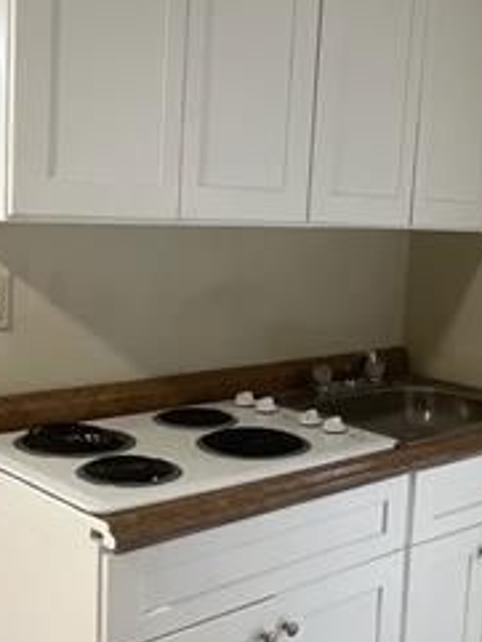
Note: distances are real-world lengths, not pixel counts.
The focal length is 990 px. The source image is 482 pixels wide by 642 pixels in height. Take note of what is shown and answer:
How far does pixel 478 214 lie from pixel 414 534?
972 mm

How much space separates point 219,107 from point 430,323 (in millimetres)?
1196

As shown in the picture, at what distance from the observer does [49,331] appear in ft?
7.28

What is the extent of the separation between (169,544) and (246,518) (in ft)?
0.58

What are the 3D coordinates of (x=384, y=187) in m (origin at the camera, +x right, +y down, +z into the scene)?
(0.36, -0.33, 2.41)

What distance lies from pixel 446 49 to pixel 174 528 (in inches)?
57.7

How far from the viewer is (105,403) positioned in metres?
2.31

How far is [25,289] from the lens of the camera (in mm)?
2173

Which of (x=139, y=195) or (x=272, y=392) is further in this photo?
(x=272, y=392)

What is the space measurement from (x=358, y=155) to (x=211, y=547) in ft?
3.37

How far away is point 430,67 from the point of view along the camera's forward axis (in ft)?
8.08

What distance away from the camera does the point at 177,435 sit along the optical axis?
2195 mm

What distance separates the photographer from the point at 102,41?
6.05 feet

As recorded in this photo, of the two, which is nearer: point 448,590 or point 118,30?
point 118,30

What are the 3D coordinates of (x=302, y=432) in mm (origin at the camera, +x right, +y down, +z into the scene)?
(142, 256, 2248)

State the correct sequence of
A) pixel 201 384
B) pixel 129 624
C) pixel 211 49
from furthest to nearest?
pixel 201 384
pixel 211 49
pixel 129 624

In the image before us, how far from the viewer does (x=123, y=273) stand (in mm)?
2334

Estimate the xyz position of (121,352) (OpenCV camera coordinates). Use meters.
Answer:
(-0.27, 0.08, 2.36)

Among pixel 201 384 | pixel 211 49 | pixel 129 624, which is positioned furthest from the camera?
pixel 201 384

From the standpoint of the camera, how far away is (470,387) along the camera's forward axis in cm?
285

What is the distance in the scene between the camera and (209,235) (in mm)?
2492

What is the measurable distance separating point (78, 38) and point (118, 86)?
114mm

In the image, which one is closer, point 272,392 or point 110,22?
point 110,22
